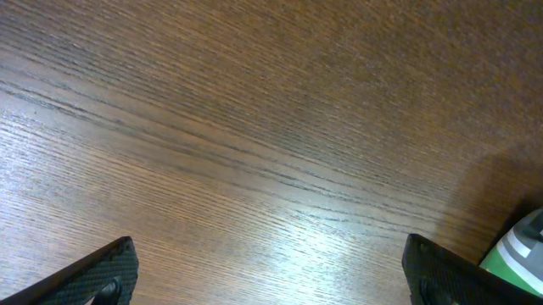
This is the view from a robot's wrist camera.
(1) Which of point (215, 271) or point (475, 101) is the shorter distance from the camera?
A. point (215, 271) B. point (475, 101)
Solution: B
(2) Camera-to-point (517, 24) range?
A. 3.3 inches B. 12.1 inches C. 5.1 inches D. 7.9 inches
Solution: C
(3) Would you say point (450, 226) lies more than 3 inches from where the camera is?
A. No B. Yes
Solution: B
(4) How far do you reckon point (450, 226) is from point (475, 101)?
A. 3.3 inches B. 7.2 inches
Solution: A
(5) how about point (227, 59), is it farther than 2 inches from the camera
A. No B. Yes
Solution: B
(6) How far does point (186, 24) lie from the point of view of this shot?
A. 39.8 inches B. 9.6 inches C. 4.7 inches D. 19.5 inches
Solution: C
